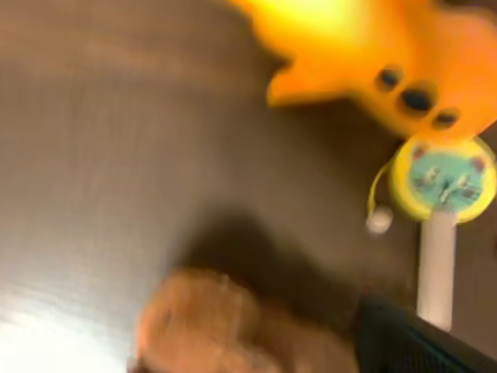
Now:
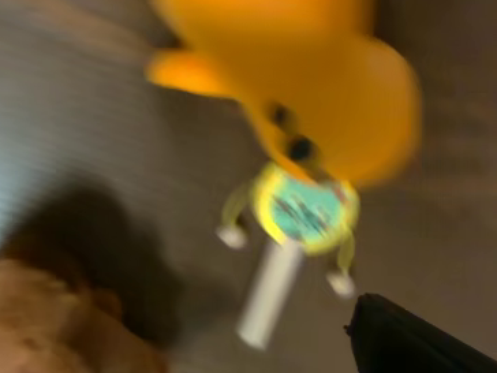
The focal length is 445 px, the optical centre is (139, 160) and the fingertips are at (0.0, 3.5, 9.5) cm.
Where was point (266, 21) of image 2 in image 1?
[354, 9]
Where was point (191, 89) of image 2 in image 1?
[305, 96]
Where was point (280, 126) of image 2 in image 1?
[395, 88]
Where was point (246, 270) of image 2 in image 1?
[406, 255]
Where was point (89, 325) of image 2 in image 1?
[266, 324]
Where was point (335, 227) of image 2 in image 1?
[479, 191]
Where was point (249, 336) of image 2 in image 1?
[430, 316]
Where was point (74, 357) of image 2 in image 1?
[259, 352]
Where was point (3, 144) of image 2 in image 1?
[155, 191]
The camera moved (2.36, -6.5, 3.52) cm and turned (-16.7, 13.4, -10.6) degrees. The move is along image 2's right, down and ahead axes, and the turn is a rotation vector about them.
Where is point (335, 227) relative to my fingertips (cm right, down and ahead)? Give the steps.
In image 1: (479, 191)
Lens distortion: small
Corrected for the turn = (479, 191) rotated by (16.7, -13.4, 10.6) degrees = (340, 110)
Parallax in y = 110 - 227 = -117 px
Pixels from centre = 110 - 160 = -50 px
Depth = (focal length * move down - pixels from centre * move ahead) / parallax = (445 * (-6.5) - (-50) * 3.52) / (-117) = (-2892.5 - (-176)) / (-117) = -2716.5 / (-117) = 23.2 cm
Right of the camera = (x - centre x) * depth / focal length = (335 - 139) * 23.2 / 445 = 10.2 cm
Down from the camera = (y - centre y) * depth / focal length = (227 - 160) * 23.2 / 445 = 3.5 cm
From the fingertips = (right, down, depth) - fingertips = (10.2, 3.5, 23.2) - (0.0, 3.5, 9.5) = (10.2, 0.0, 13.7) cm
If I closed now, would that point be between the fingertips? no
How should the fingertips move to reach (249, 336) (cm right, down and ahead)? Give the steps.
In image 1: (430, 316)
Lens distortion: small
Corrected for the turn = (430, 316) rotated by (16.7, -13.4, 10.6) degrees = (270, 205)
Parallax in y = 205 - 336 = -131 px
Pixels from centre = 205 - 160 = 45 px
Depth = (focal length * move down - pixels from centre * move ahead) / parallax = (445 * (-6.5) - 45 * 3.52) / (-131) = (-2892.5 - 158.4) / (-131) = -3050.9 / (-131) = 23.3 cm
Right of the camera = (x - centre x) * depth / focal length = (249 - 139) * 23.3 / 445 = 5.8 cm
Down from the camera = (y - centre y) * depth / focal length = (336 - 160) * 23.3 / 445 = 9.2 cm
From the fingertips = (right, down, depth) - fingertips = (5.8, 9.2, 23.3) - (0.0, 3.5, 9.5) = (5.8, 5.7, 13.8) cm
If I closed now, would that point be between the fingertips? no
